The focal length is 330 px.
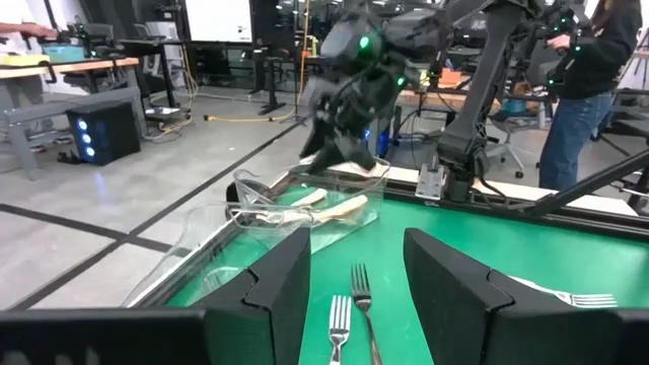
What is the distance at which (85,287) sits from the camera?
4.945ft

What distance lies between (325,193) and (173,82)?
4308 millimetres

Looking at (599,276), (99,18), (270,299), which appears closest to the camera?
(270,299)

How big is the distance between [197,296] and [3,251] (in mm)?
2036

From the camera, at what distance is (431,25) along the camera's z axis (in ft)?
1.37

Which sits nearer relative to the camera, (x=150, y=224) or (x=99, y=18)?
(x=150, y=224)

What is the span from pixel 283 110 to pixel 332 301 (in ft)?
13.49

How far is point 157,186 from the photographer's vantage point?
2428mm

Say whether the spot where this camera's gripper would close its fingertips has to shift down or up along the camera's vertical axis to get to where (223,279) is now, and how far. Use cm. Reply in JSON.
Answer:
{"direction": "down", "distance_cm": 11.1}

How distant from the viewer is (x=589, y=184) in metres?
0.57

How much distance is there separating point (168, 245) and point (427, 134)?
2317 mm

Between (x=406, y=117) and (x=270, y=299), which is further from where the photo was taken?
(x=406, y=117)

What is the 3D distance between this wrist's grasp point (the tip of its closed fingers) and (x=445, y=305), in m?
0.04

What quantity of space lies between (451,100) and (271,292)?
1.87 m

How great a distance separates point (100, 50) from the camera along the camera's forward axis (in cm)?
295.5

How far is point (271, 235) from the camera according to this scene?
0.55 meters

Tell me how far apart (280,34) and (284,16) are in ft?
1.43

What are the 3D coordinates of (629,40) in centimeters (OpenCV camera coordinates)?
(133.8, -64.7, 144.7)

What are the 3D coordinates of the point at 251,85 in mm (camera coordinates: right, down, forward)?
(-1152, -1519, 4982)

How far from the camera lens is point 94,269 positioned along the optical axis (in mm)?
1620

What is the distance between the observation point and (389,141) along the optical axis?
2758mm

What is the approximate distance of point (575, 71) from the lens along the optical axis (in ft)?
5.00

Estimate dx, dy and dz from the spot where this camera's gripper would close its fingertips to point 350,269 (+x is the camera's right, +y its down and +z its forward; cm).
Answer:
(2.3, 10.6, 38.1)

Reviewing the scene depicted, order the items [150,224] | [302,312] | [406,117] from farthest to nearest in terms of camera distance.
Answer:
[406,117], [150,224], [302,312]

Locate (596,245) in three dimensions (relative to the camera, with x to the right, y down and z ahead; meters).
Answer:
(0.458, 0.102, 0.553)

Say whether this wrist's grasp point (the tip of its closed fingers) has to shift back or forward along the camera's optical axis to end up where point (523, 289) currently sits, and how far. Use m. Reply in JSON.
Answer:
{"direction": "back", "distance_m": 0.044}

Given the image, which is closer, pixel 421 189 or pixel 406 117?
pixel 421 189
